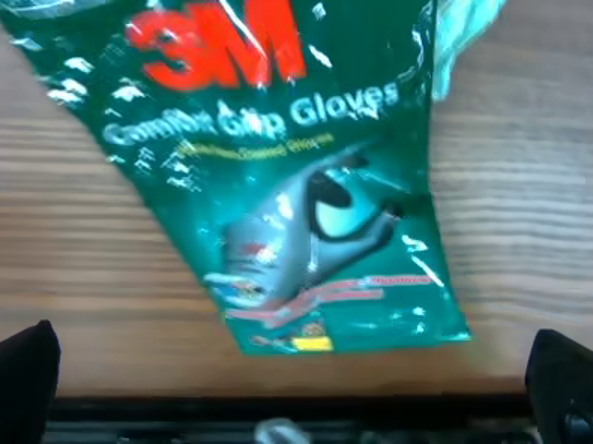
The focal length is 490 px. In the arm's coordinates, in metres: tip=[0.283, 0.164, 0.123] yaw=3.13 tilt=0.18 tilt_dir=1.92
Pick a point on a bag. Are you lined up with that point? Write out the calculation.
Bag: pixel (218, 24)
Where the gripper would land: (276, 112)
Offset right in the image ≈ -0.018 m
Offset up in the image ≈ 0.033 m
Image right, in the arm's axes = (cos(yaw), sin(yaw)) = (cos(3.13), sin(3.13)) = (-1.000, 0.012)
Image up, in the arm's axes = (-sin(yaw), cos(yaw)) = (-0.012, -1.000)
Move = offset right × image right + offset up × image up = -0.018 × (-1.000, 0.012) + 0.033 × (-0.012, -1.000) = (0.018, -0.033) m
Target = tip + move = (0.283, 0.164) + (0.018, -0.033) = (0.301, 0.131) m
Distance to move = √(0.018² + (-0.033)²) = 0.038 m
Lined up (within 0.02 m)? 0.038 ≥ 0.02, so no
